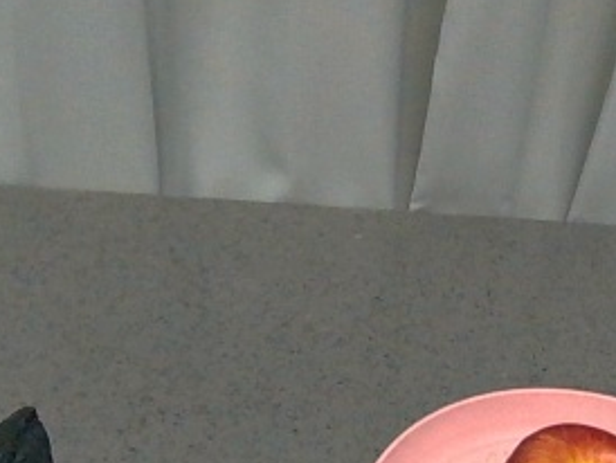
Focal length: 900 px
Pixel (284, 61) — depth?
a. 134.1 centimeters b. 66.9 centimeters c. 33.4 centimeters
b
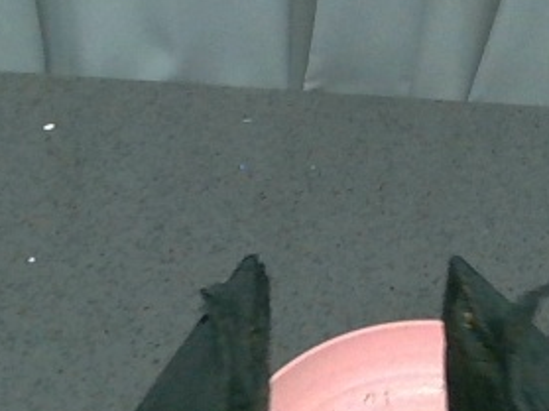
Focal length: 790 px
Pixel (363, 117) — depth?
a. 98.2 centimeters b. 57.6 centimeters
b
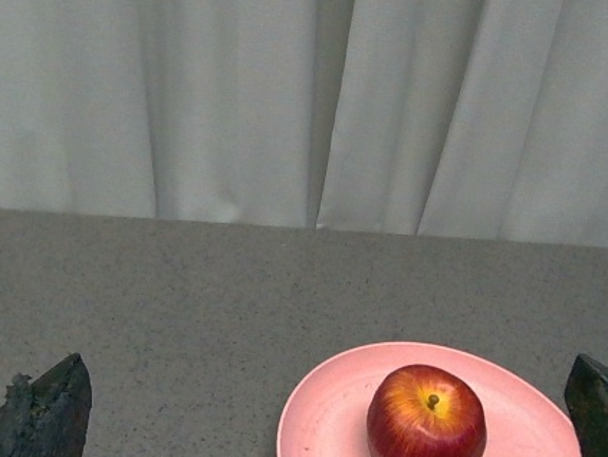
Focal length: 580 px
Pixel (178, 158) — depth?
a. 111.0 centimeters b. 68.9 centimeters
b
